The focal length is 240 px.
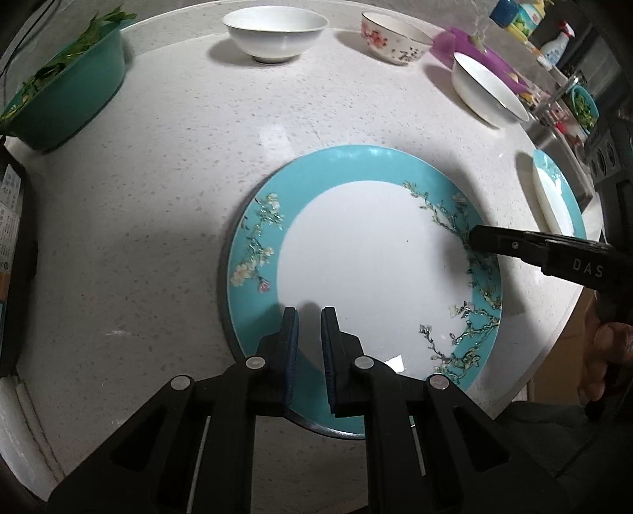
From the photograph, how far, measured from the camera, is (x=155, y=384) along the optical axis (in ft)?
0.359

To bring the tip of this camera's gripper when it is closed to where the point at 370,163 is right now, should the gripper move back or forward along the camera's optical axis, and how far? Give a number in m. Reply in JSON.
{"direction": "forward", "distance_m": 0.030}

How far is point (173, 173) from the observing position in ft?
0.493

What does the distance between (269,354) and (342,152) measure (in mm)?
127

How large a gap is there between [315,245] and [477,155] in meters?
0.259

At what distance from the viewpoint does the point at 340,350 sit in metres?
0.084

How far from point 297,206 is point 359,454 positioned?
16.4cm

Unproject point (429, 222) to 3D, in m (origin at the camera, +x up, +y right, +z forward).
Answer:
(0.026, 0.088, 0.169)

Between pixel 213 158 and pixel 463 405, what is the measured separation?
19.8 cm

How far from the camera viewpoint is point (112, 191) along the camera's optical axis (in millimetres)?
136

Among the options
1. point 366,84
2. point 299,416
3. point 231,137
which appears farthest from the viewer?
point 366,84

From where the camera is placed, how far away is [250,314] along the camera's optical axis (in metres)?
0.119

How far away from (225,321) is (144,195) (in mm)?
109

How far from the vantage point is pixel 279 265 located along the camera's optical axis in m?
0.133

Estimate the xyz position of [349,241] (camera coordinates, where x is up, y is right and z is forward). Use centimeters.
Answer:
(1.0, 2.2, 14.7)

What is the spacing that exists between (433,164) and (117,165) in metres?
0.289

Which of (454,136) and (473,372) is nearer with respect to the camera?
(473,372)

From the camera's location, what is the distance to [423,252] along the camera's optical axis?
162mm

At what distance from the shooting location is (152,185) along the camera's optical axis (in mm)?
145

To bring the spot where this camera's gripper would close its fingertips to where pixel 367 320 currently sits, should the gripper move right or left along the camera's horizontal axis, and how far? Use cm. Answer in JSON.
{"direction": "right", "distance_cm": 3.3}

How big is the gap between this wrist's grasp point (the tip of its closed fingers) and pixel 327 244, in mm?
44

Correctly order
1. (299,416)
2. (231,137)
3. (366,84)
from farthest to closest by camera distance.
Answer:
1. (366,84)
2. (231,137)
3. (299,416)

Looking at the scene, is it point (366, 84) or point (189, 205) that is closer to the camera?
point (189, 205)

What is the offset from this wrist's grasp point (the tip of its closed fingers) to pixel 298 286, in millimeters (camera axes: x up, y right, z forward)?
(18, -8, 7)

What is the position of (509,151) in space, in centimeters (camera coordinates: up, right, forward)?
(17.6, 32.7, 27.8)

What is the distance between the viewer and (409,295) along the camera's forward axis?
15.2 centimetres
